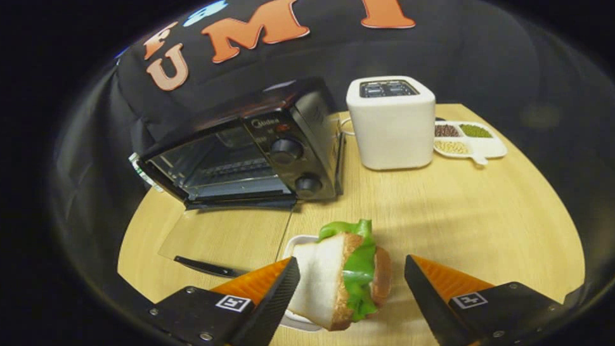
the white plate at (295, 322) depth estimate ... 190 mm.
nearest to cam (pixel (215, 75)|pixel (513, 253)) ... Pixel (513, 253).
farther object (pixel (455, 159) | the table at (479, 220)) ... Pixel (455, 159).
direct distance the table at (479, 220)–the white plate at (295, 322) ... 284 mm.
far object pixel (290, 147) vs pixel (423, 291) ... Pixel (290, 147).
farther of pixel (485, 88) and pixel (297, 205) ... Pixel (485, 88).
